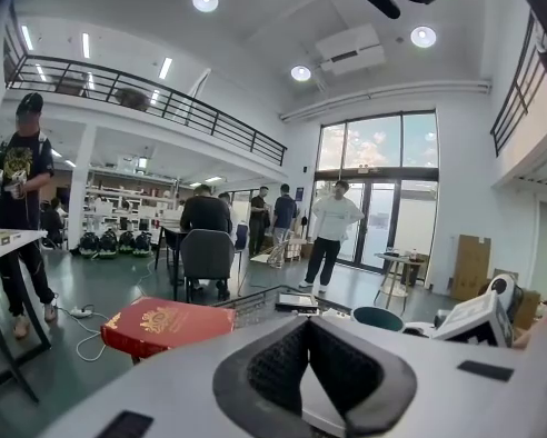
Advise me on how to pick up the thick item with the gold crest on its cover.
Grip it firmly across its closed covers so that it doesn't fall open.
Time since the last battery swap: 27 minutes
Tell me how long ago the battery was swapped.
27 minutes ago
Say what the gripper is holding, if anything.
Nothing, it looks empty
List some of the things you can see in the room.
People, a red book, a chair, tables, cardboard boxes, shelves, glass doors
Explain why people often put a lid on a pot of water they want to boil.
A lid keeps the heat and steam in, so the water boils sooner.
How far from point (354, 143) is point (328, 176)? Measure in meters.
1.20
